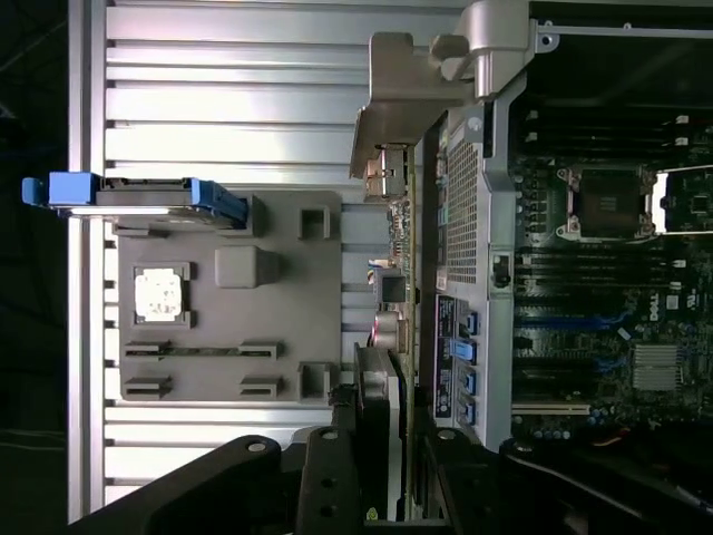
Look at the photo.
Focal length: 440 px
| measured distance the surface at (318, 227) to the surface at (381, 229) | 6.7cm |
| the surface at (381, 229) z-depth | 43.6cm |
| the surface at (318, 227) camera depth | 40.7cm |
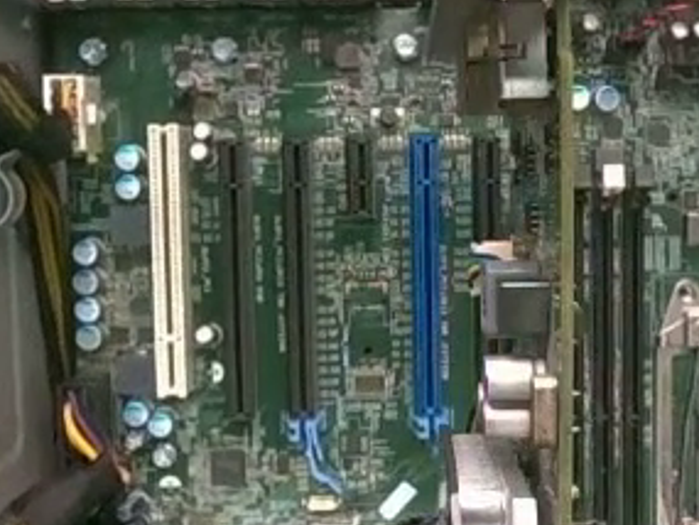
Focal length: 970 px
| measured distance the surface at (145, 133) to the surface at (557, 433) | 22.1cm |
| the surface at (589, 339) z-depth | 31.5cm |
| the surface at (641, 386) camera depth | 31.6cm |
